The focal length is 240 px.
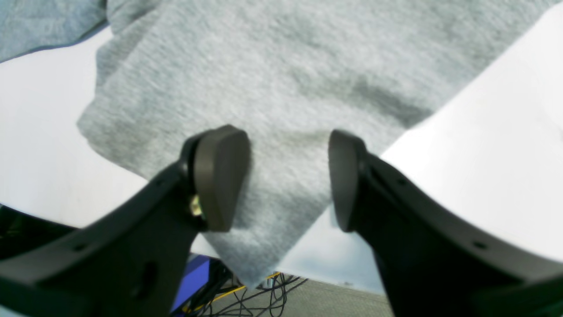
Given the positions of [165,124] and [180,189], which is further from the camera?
[165,124]

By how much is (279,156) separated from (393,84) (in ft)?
0.210

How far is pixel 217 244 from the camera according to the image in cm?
13.0

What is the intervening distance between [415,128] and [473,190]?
0.121 ft

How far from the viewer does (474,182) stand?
0.350 feet

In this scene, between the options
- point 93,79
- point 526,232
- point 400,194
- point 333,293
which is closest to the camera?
point 400,194

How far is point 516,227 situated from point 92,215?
9.10 inches

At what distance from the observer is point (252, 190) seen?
0.415 ft

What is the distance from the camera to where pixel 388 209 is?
0.071 meters

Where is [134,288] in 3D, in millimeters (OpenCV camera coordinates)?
(-38, 33, 62)

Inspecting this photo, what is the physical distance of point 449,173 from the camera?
0.109 metres

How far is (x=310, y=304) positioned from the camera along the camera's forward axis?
88.8 cm

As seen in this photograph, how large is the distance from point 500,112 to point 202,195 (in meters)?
0.127

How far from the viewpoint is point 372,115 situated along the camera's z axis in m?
0.116

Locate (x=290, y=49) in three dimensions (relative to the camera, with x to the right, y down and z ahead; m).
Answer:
(0.005, -0.056, 0.123)

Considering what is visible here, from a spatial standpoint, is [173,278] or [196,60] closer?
[173,278]

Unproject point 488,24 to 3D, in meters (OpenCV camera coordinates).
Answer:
(0.088, -0.057, 0.101)

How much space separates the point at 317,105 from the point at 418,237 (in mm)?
79

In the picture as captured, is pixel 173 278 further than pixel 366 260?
No

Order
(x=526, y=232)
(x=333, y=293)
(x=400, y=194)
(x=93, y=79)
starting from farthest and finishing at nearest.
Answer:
(x=333, y=293), (x=93, y=79), (x=526, y=232), (x=400, y=194)

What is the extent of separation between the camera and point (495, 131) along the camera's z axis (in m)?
0.104

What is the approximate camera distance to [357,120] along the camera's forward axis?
11.8cm

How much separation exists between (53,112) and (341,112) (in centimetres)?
18.8
